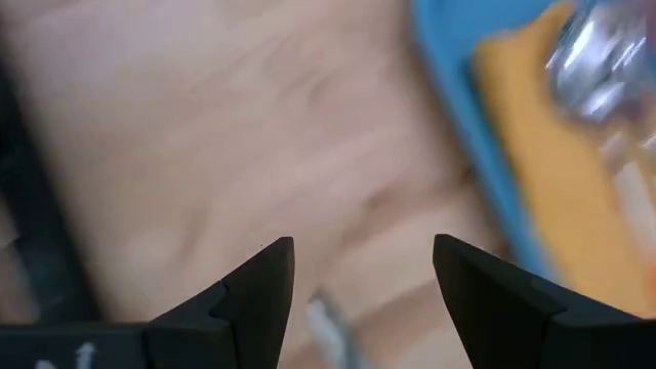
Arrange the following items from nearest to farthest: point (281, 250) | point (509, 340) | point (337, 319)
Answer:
point (509, 340) → point (281, 250) → point (337, 319)

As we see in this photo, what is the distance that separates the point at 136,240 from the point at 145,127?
0.073 meters

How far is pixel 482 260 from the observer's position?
83 millimetres

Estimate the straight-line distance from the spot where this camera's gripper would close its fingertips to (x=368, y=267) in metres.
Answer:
0.104

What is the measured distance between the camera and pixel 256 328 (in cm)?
6.9

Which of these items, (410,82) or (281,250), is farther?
(410,82)

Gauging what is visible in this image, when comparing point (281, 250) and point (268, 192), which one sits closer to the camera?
point (281, 250)

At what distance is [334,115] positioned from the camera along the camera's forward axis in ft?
0.721

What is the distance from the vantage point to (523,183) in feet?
0.677

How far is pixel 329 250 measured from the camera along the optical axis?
0.210m

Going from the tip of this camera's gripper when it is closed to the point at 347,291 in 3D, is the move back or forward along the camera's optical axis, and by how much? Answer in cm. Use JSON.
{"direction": "forward", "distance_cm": 9.8}

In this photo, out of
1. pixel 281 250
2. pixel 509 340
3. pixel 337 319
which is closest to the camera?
pixel 509 340

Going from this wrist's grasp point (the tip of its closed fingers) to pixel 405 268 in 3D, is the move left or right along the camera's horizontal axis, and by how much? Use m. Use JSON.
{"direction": "right", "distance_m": 0.036}

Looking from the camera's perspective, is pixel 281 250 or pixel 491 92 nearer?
pixel 281 250

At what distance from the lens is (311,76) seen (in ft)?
0.730

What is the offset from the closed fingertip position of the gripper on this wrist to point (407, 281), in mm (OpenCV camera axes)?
(38, 39, 97)

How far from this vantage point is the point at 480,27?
226 mm

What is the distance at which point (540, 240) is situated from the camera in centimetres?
20.3

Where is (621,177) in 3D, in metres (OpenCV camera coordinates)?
(0.189, -0.007, 0.214)

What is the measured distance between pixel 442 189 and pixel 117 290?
0.213 m

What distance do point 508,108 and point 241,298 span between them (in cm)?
20.9

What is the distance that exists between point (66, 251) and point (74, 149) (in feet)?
0.215

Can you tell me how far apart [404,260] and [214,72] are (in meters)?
0.175

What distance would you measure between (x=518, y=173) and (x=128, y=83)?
0.259 meters

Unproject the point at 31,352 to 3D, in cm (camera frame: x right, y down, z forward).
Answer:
(-3.3, 1.8, 3.6)

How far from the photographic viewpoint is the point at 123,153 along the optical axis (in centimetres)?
21.3

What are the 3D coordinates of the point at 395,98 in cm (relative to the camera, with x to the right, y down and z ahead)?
(4.3, -5.9, 22.1)
